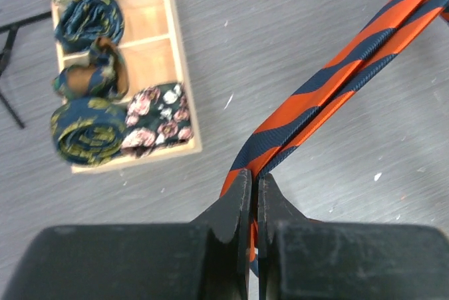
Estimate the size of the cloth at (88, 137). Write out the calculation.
Physical size ≈ 8.1 cm
Edges: (88, 98), (88, 165)
Size in pixels = 165 - 98 = 67 px
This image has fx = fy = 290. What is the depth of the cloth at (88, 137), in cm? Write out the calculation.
Distance from the camera = focal length · physical size / size in pixels = 290 · 8.1 / 67 = 35.1 cm
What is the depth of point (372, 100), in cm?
42.6
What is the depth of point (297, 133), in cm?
12.4
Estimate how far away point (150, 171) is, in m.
0.413
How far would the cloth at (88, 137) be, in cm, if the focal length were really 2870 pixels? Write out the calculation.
Distance from the camera = focal length · physical size / size in pixels = 2870 · 8.1 / 67 = 347.0 cm
